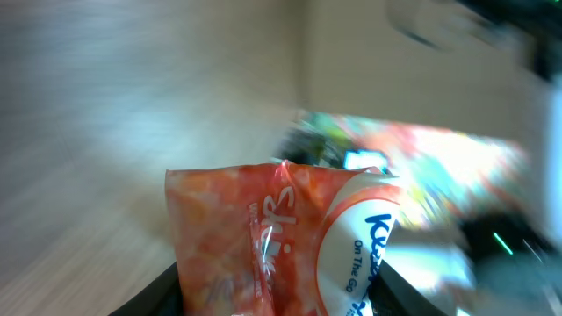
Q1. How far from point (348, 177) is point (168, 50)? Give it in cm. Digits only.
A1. 22.8

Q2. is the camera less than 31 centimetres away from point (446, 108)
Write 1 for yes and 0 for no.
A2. 0

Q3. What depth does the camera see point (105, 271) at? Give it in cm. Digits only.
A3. 23.4

